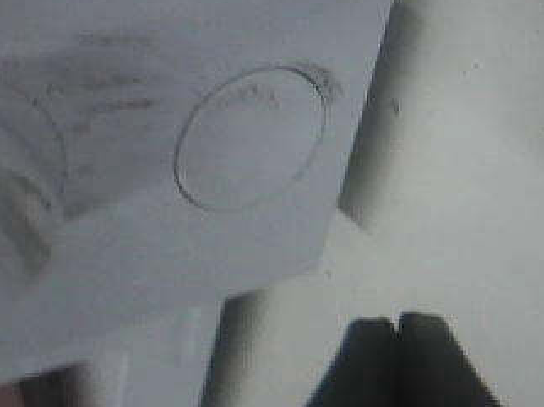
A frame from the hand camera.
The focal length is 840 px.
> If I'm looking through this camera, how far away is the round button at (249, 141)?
Roughly 6.8 in from the viewpoint.
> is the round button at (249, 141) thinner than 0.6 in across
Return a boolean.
false
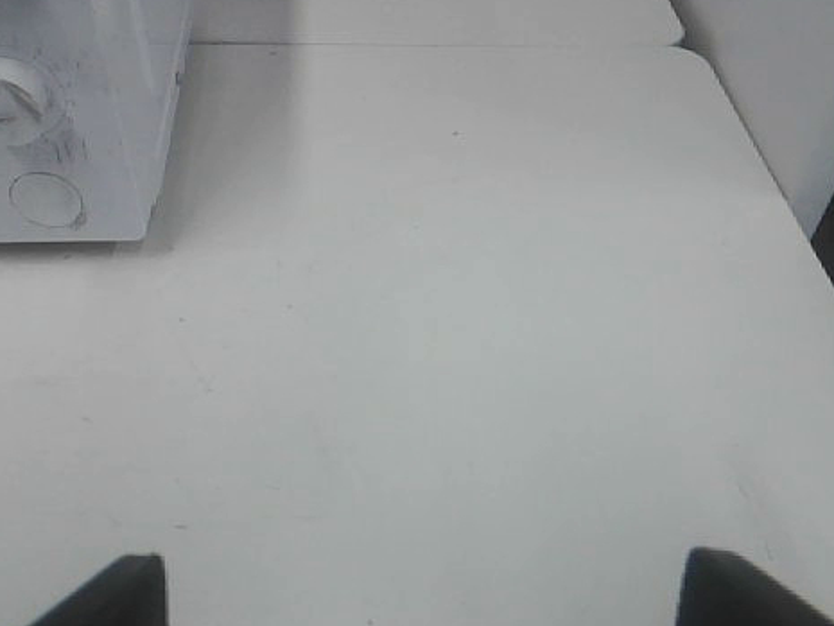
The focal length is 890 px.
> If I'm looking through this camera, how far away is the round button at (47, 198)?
Roughly 18.7 in from the viewpoint.
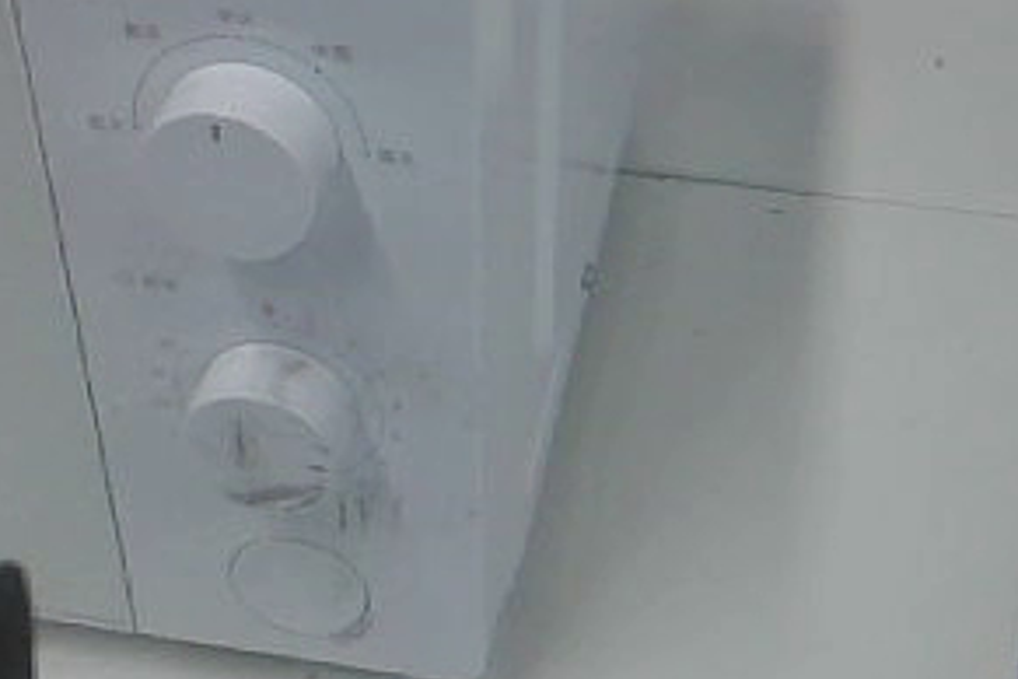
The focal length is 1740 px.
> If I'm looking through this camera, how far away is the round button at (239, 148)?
Roughly 12.9 in from the viewpoint.
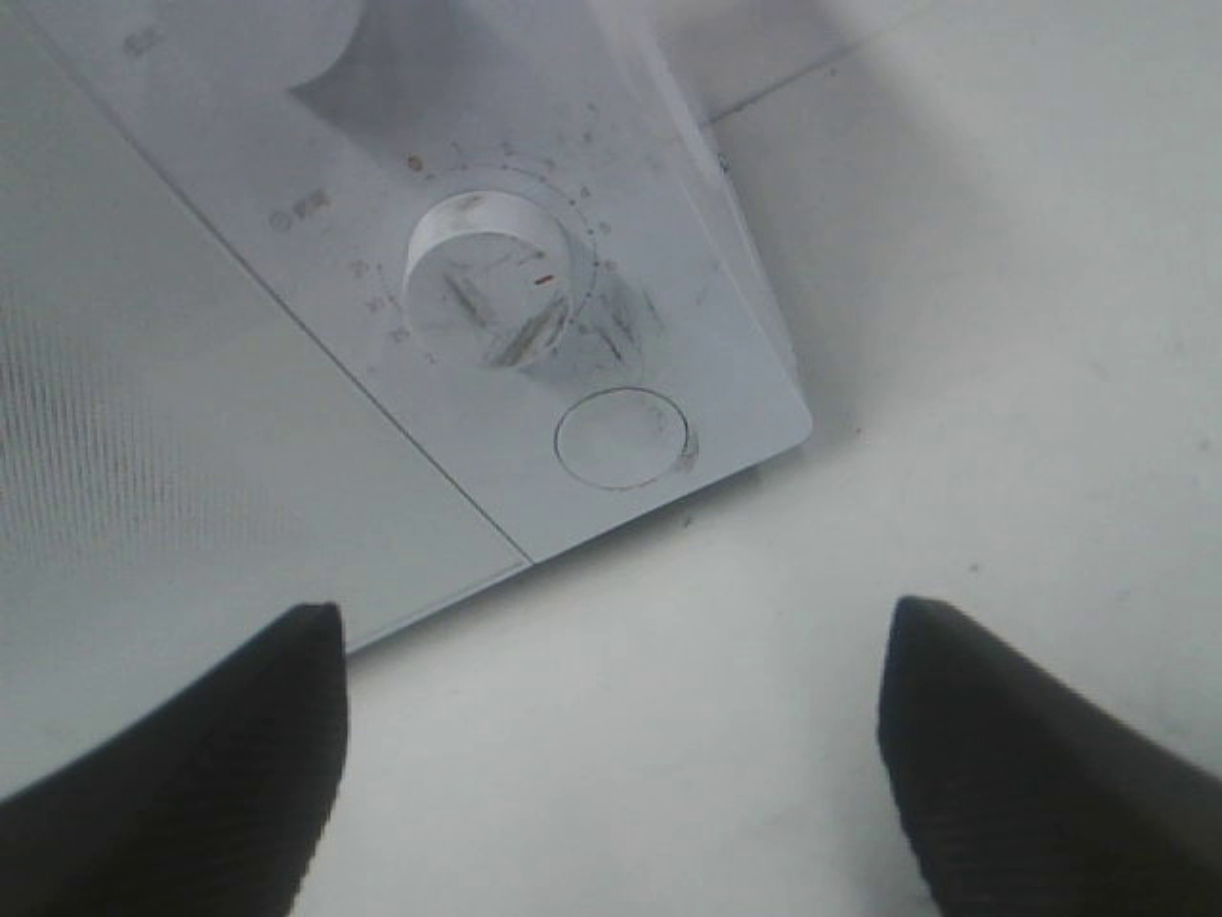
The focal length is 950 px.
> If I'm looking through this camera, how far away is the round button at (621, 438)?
Roughly 10.0 in from the viewpoint.
